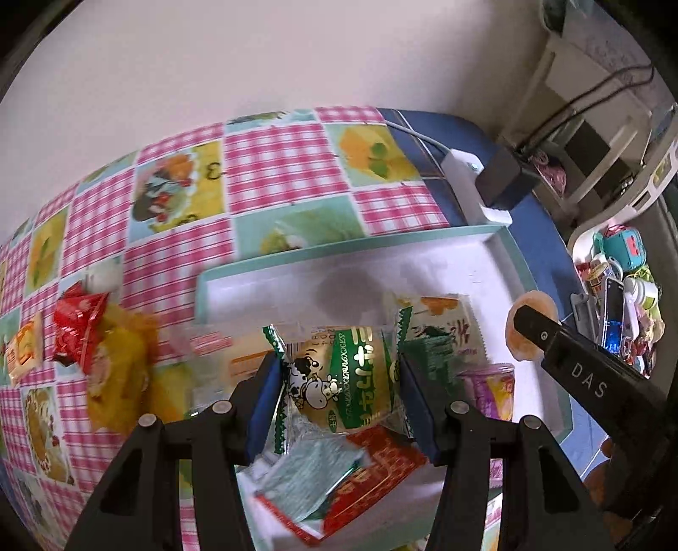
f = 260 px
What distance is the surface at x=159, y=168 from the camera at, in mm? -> Maybe 232 mm.
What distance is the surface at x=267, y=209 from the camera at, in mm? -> Maybe 235 mm.
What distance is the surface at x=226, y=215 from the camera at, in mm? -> Maybe 228 mm.
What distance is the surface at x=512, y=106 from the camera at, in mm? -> Maybe 325 mm.
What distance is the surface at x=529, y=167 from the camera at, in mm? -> Maybe 180 mm.
